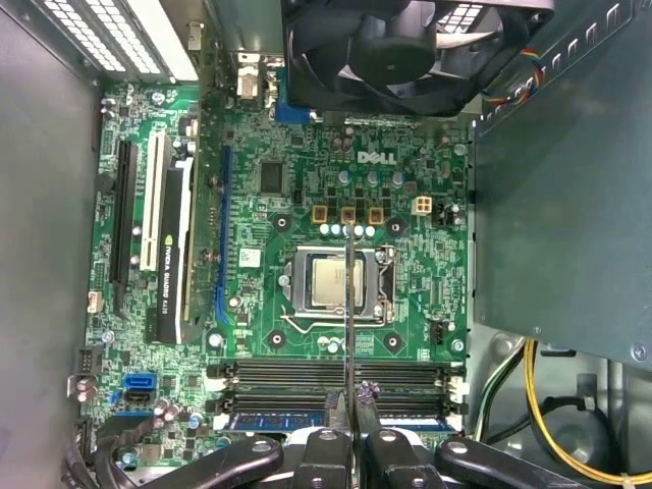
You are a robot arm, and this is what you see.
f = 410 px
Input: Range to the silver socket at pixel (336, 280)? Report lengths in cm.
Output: Roughly 25.8 cm.
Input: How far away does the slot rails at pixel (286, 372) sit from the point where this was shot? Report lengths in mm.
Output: Roughly 255 mm.
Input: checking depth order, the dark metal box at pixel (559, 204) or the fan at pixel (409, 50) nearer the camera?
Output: The fan, it seems.
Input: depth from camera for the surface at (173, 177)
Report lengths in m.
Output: 0.191 m from the camera.
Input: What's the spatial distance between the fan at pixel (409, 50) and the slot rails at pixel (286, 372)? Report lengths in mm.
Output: Around 192 mm.
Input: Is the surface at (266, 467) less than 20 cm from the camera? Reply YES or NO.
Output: YES
